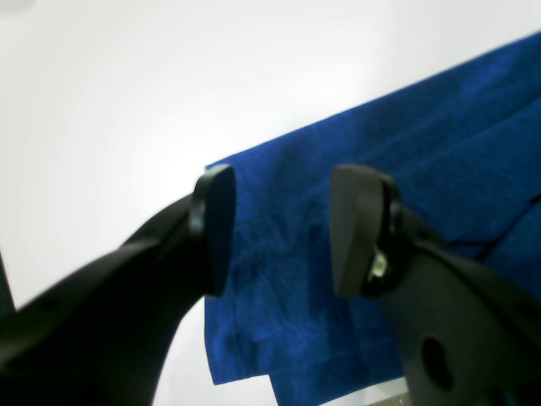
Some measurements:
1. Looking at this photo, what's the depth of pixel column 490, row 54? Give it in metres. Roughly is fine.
0.17
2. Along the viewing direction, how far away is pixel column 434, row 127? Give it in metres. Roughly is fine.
0.17
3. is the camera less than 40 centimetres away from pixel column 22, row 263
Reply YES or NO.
YES
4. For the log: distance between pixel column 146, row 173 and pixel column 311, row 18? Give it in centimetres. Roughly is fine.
15
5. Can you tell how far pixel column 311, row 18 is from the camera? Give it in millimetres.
193
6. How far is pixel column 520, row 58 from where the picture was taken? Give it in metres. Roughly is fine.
0.16
